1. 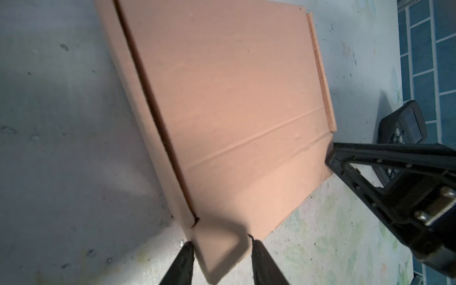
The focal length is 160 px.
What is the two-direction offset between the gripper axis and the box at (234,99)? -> right: 0.9 centimeters, then up: 7.3 centimeters
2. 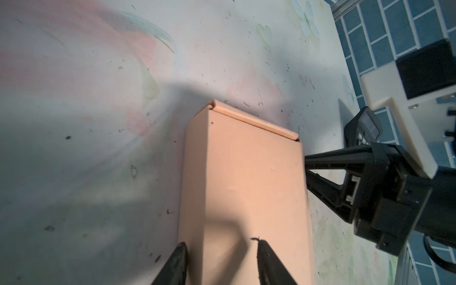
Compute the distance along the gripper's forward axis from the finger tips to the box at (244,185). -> about 2.5 centimeters
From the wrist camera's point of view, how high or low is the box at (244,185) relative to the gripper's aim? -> up: 2.4 centimeters
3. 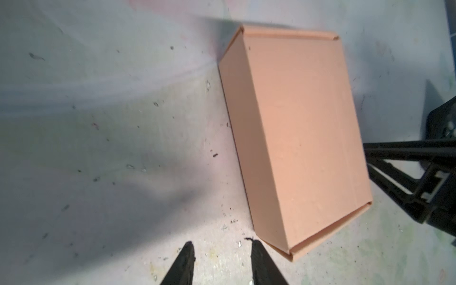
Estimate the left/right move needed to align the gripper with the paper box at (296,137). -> right: 5.7 centimeters
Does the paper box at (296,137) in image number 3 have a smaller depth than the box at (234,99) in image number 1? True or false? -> false
